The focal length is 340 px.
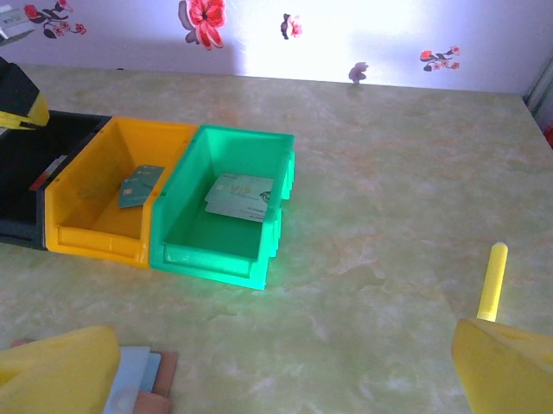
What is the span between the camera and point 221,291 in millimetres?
355

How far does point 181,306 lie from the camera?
34.5 cm

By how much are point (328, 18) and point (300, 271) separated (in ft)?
1.46

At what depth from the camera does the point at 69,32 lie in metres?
0.66

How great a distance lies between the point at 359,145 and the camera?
0.52 meters

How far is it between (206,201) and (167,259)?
0.11 m

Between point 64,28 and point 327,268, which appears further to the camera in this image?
point 64,28

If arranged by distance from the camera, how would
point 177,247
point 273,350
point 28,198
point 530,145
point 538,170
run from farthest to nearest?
1. point 530,145
2. point 538,170
3. point 28,198
4. point 177,247
5. point 273,350

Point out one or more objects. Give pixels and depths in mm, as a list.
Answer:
- orange-bin card (139, 185): 448 mm
- green-bin card (239, 196): 428 mm

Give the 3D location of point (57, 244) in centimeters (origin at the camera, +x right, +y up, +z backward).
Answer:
(-23.6, -3.9, -35.5)

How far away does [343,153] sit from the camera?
504 millimetres

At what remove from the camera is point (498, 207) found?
1.404ft

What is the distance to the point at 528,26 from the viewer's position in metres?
0.53

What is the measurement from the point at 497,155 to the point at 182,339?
1.626 ft

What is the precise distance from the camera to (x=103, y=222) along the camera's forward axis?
413 mm

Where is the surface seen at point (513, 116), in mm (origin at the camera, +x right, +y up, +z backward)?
(396, 153, -561)

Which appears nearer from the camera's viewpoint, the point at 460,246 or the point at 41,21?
the point at 460,246

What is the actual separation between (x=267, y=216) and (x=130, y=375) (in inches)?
7.23
